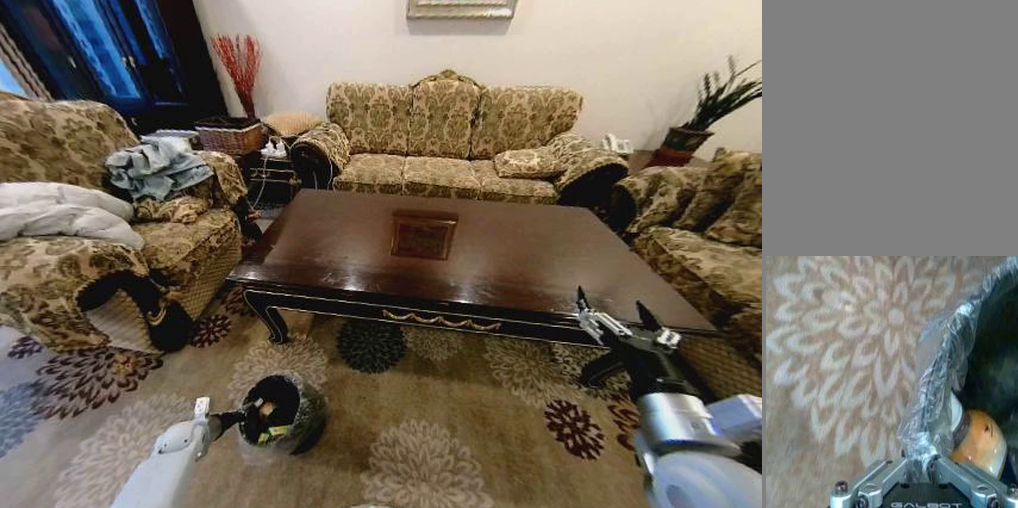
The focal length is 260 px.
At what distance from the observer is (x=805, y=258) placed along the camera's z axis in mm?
538

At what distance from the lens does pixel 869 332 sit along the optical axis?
501 millimetres

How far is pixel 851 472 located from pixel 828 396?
0.350 ft

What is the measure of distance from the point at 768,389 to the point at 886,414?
200 mm

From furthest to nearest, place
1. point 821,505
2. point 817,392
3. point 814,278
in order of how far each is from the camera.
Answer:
1. point 814,278
2. point 817,392
3. point 821,505

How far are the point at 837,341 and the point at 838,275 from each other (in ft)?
0.395

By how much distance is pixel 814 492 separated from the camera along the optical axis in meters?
0.395

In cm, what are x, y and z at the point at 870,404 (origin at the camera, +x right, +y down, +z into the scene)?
(-3.7, 2.9, 45.3)

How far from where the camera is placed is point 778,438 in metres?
0.415

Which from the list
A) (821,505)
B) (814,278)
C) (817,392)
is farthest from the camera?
(814,278)

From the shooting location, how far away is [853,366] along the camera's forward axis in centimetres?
47.3

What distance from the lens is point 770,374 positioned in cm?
44.7

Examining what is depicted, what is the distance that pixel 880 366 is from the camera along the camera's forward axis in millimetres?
480

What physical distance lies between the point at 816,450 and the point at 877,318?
0.221m

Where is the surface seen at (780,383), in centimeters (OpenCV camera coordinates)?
(-18.8, 0.1, 44.4)

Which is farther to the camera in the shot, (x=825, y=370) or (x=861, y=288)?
(x=861, y=288)

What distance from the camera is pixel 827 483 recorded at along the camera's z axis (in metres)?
0.402

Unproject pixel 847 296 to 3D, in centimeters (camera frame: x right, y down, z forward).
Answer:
(-8.9, -13.0, 52.1)

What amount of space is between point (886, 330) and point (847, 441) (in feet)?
0.592

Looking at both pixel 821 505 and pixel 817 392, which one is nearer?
pixel 821 505

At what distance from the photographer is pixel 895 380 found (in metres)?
0.475

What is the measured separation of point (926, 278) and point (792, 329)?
0.290 metres

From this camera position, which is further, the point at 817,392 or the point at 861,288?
the point at 861,288
